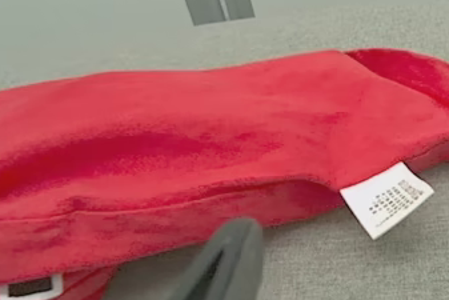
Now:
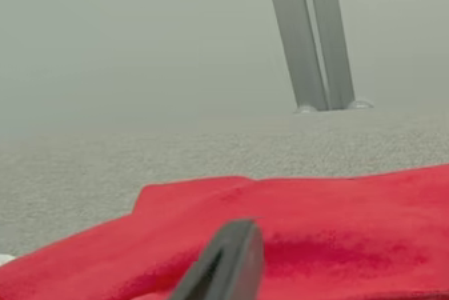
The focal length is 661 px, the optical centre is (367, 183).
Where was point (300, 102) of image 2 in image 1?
[196, 21]
